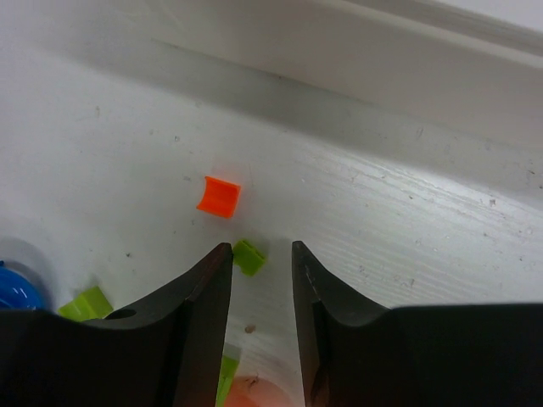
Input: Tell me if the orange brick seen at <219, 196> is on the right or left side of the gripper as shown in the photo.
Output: left
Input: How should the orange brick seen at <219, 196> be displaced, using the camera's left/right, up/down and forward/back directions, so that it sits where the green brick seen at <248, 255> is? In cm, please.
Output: right 1.3cm / down 2.8cm / forward 0.2cm
